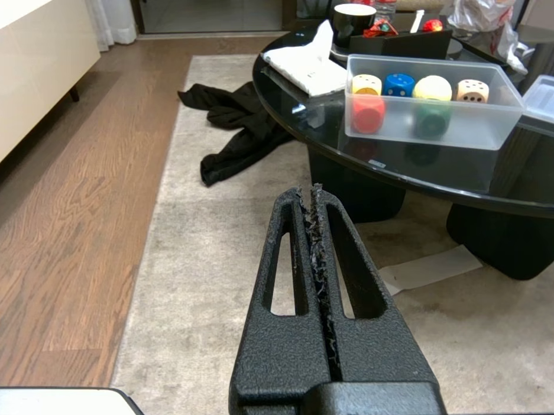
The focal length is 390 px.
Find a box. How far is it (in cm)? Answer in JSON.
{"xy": [479, 123], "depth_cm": 56.5}
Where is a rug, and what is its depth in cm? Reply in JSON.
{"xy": [521, 356], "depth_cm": 77.8}
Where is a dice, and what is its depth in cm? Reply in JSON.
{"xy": [472, 87], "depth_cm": 64.6}
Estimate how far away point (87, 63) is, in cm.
162.0
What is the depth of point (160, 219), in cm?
108.7
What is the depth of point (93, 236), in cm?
103.6
